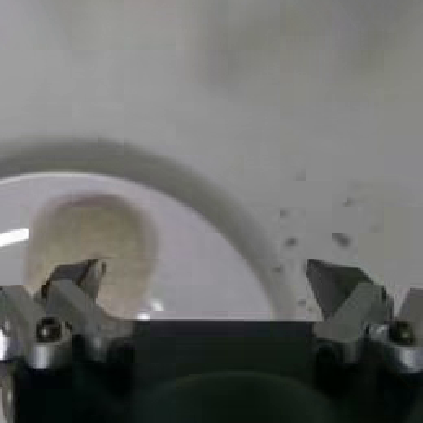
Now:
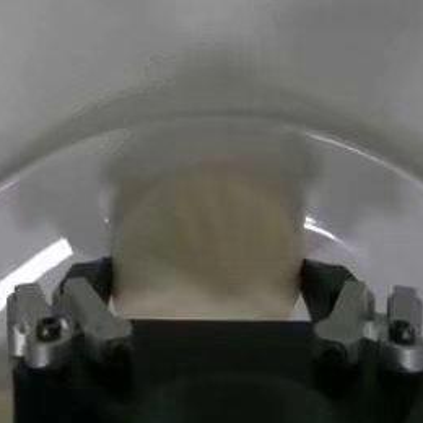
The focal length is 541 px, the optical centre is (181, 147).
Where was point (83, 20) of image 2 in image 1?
[48, 88]
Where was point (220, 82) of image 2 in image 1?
[128, 150]
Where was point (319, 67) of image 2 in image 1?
[194, 156]
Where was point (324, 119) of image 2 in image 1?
[189, 190]
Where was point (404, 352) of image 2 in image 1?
on the gripper
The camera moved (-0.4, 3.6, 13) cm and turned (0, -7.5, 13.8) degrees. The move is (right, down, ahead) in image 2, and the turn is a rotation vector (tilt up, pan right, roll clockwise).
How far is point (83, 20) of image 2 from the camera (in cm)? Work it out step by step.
Match in image 1: (48, 88)
Lens distortion: small
Corrected for the turn = (48, 88) rotated by (0, 7.5, -13.8) degrees = (111, 114)
Disparity in y = 114 − 20 = 94 px
Pixels from centre = 114 − 147 = -33 px
Depth = (focal length × move down − pixels from centre × move ahead) / disparity = (541 × 3.6 − (-33) × 13) / 94 = (1947.6 − (-429)) / 94 = 2376.6 / 94 = 25.3 cm
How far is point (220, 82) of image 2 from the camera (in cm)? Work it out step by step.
Match in image 1: (128, 150)
Lens distortion: small
Corrected for the turn = (128, 150) rotated by (0, 7.5, -13.8) degrees = (201, 154)
Disparity in y = 154 − 82 = 72 px
Pixels from centre = 154 − 147 = 7 px
Depth = (focal length × move down − pixels from centre × move ahead) / disparity = (541 × 3.6 − 7 × 13) / 72 = (1947.6 − 91) / 72 = 1856.6 / 72 = 25.8 cm
